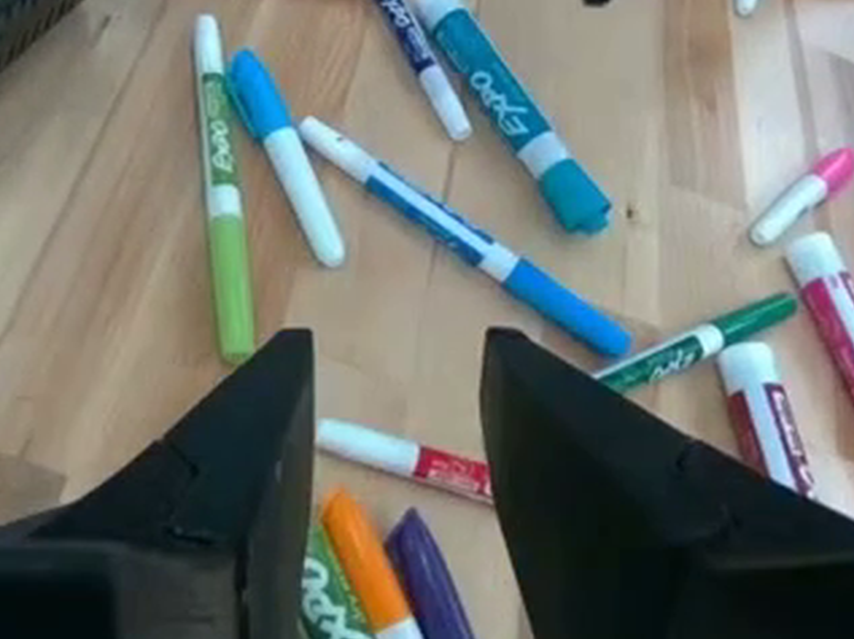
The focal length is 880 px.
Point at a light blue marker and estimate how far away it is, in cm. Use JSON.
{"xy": [529, 284], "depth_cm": 30.0}
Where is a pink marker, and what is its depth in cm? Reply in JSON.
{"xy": [831, 176], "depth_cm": 38.0}
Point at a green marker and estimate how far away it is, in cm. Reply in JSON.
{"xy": [752, 319], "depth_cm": 32.2}
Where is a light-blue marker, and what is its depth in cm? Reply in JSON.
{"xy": [577, 203], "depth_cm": 32.1}
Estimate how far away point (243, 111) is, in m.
0.311
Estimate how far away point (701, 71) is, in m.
0.412
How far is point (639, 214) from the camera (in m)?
0.347
